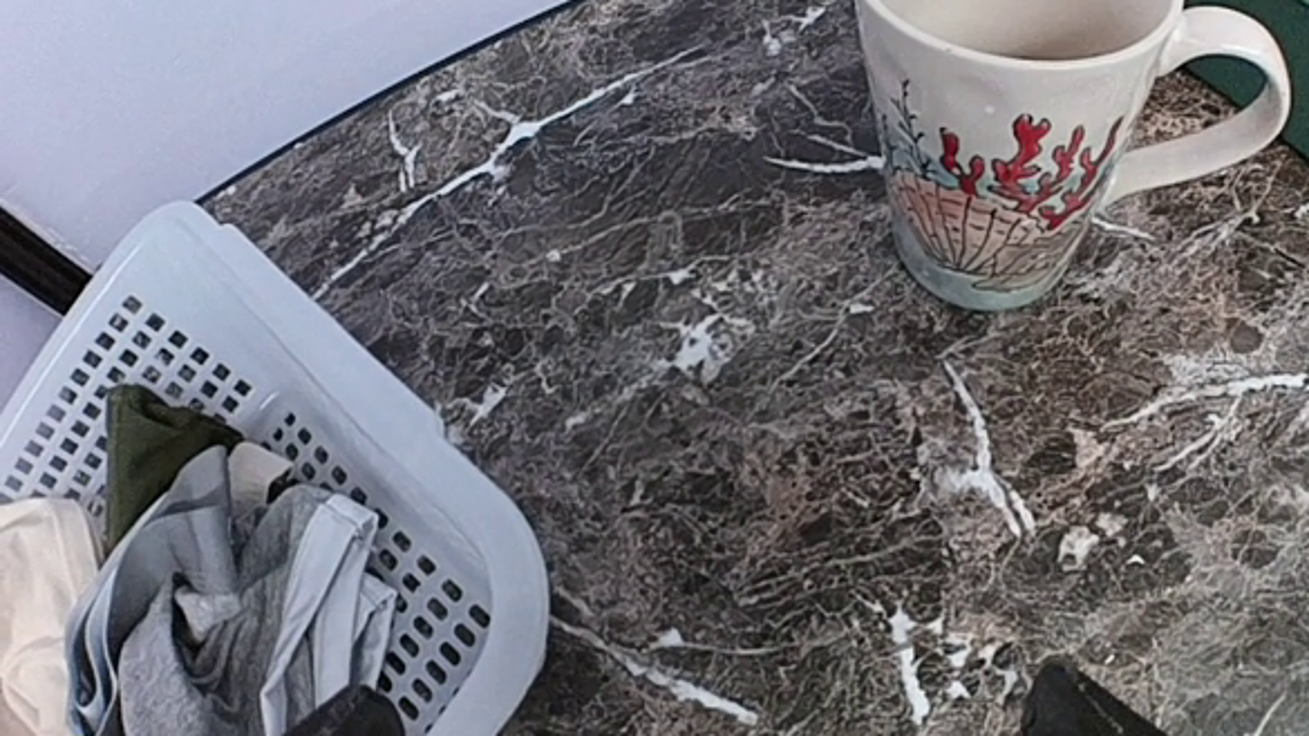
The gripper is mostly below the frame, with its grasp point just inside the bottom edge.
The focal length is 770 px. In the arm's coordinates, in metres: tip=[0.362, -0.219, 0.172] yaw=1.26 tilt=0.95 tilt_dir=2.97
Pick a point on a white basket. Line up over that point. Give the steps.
White basket: at (191, 316)
Going straight down, the gripper lands at: (803, 724)
Gap right in the image ≈ -0.249 m
Gap up in the image ≈ 0.149 m
Image right, in the arm's axes = (cos(yaw), sin(yaw)) = (cos(1.26), sin(1.26)) = (0.306, 0.952)
Image up, in the arm's axes = (-sin(yaw), cos(yaw)) = (-0.952, 0.306)
Move = gap right × image right + gap up × image up = -0.249 × (0.306, 0.952) + 0.149 × (-0.952, 0.306) = (-0.218, -0.191) m
Target = tip + move = (0.362, -0.219) + (-0.218, -0.191) = (0.144, -0.410) m
Distance to move = √((-0.218)² + (-0.191)²) = 0.290 m
Lined up already (within 0.02 m)? 0.290 ≥ 0.02, so no
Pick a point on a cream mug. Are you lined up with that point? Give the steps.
Cream mug: at (1021, 10)
Going straight down, the gripper lands at: (803, 724)
Gap right in the image ≈ 0.097 m
Gap up in the image ≈ 0.201 m
Image right, in the arm's axes = (cos(yaw), sin(yaw)) = (cos(1.26), sin(1.26)) = (0.306, 0.952)
Image up, in the arm's axes = (-sin(yaw), cos(yaw)) = (-0.952, 0.306)
Move = gap right × image right + gap up × image up = 0.097 × (0.306, 0.952) + 0.201 × (-0.952, 0.306) = (-0.162, 0.154) m
Target = tip + move = (0.362, -0.219) + (-0.162, 0.154) = (0.200, -0.065) m
Distance to move = √((-0.162)² + 0.154²) = 0.224 m
Lined up (within 0.02 m)? 0.224 ≥ 0.02, so no
